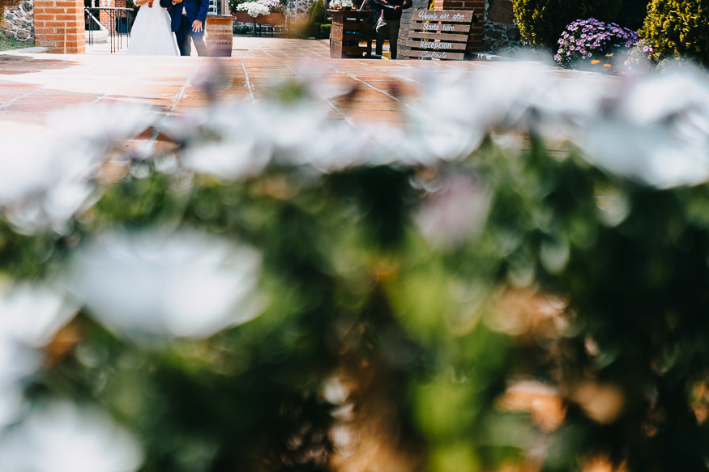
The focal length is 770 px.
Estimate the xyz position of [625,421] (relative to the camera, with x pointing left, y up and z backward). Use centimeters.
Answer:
(-21, -14, -62)

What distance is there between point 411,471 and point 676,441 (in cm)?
23

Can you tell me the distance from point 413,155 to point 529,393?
242 millimetres

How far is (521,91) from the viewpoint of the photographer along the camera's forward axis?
845 mm

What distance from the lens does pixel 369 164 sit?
0.72 m

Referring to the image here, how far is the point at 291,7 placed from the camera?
2022cm

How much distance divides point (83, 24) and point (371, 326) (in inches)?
368

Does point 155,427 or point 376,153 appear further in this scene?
point 376,153

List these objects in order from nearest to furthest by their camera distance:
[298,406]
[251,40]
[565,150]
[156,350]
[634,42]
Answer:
[156,350] < [298,406] < [565,150] < [634,42] < [251,40]

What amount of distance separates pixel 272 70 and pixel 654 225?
5597mm

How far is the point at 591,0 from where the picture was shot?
8085mm

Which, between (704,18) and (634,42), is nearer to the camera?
(704,18)

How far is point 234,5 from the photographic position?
1927cm

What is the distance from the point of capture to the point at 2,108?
3.63 m

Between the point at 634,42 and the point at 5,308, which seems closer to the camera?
the point at 5,308

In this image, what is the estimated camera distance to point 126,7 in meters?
16.6

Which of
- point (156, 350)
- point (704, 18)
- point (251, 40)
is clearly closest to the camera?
point (156, 350)

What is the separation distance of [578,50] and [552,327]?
7525mm

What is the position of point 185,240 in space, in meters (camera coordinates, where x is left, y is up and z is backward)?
(0.12, 0.00, -0.52)

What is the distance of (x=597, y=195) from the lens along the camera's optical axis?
0.71 m

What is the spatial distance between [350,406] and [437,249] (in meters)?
0.15

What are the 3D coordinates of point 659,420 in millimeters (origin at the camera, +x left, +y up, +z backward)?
(-241, -147, -647)

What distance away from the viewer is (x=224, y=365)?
1.62 ft
